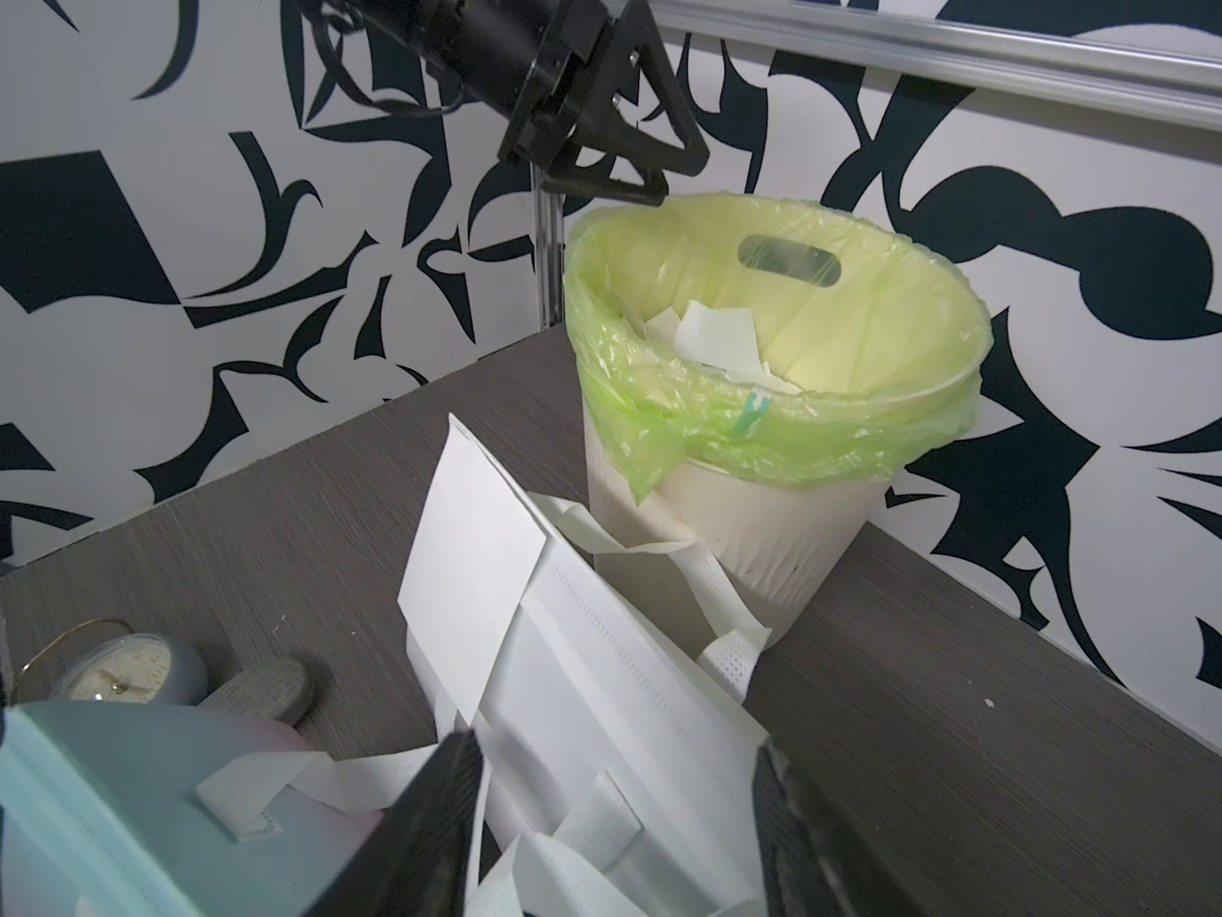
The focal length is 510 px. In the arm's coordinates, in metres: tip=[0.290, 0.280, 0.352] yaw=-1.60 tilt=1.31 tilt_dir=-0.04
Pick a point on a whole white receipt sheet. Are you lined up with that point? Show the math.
Whole white receipt sheet: pixel (473, 540)
Spot straight below the gripper: (619, 890)
Error right in the picture ≈ -0.077 m
Error up in the picture ≈ 0.128 m
Picture right, in the arm's axes = (cos(yaw), sin(yaw)) = (cos(-1.60), sin(-1.60)) = (-0.029, -1.000)
Picture up, in the arm's axes = (-sin(yaw), cos(yaw)) = (1.000, -0.029)
Move = error right · picture right + error up · picture up = -0.077 · (-0.029, -1.000) + 0.128 · (1.000, -0.029) = (0.130, 0.073) m
Target = tip + move = (0.290, 0.280) + (0.130, 0.073) = (0.420, 0.353) m
Length of the move = √(0.130² + 0.073²) = 0.149 m
Lined up (within 0.02 m)? 0.149 ≥ 0.02, so no
